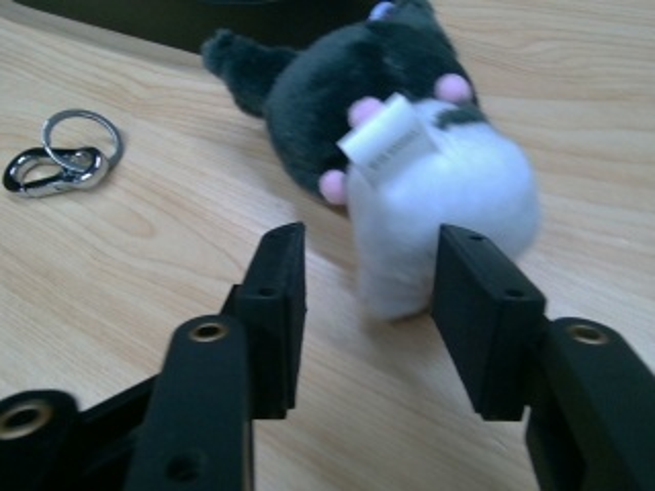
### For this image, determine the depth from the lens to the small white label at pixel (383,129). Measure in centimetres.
Around 10.0 cm.

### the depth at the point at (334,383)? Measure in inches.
Estimated at 5.3 in.

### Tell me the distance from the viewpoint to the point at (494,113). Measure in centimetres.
It's about 17.9 cm away.

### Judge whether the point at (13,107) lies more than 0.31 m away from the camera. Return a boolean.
false

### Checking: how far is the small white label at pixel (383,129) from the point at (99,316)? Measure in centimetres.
Somewhere around 11.9 cm.

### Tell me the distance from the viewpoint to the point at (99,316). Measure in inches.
Depth: 6.2 in.

